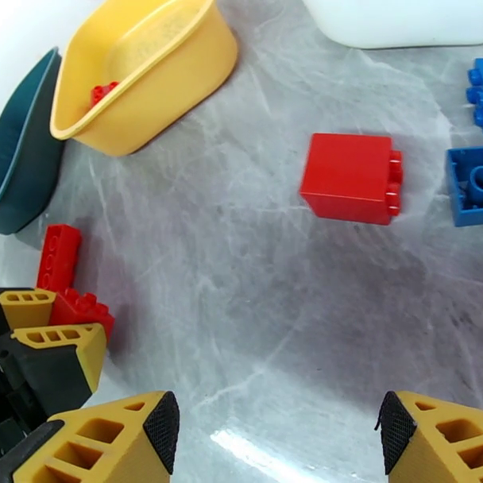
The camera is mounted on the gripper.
the teal dish at pixel <18, 159> from fingertips, gripper axes:
left 9.7 inches, then up 1.9 inches, then forward 7.4 inches
the yellow dish at pixel <180, 80> vertical alignment error from the tool axis, hand camera:
up 3.6 inches
the square red brick offset from the gripper tips along pointing direction:
3.1 inches
left or right from the fingertips to the yellow dish at pixel <180, 80>:
left
forward fingertip travel left to the yellow dish at pixel <180, 80>:
6.6 inches
left-right and up-down from the gripper axis to the square red brick:
right 1.2 inches, then up 1.8 inches
